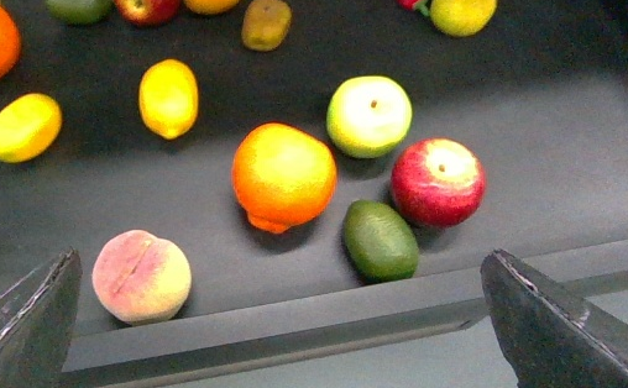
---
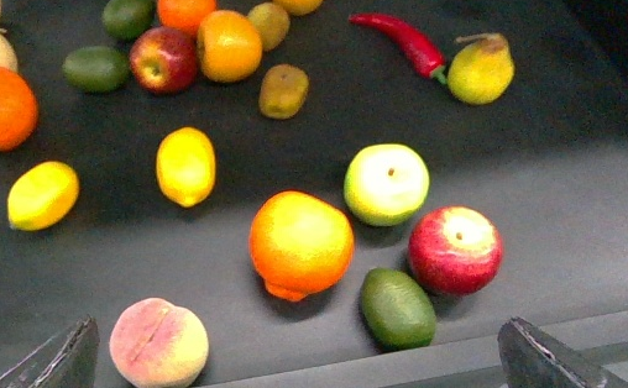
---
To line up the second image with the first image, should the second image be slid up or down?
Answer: up
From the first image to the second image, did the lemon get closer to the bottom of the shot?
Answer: yes
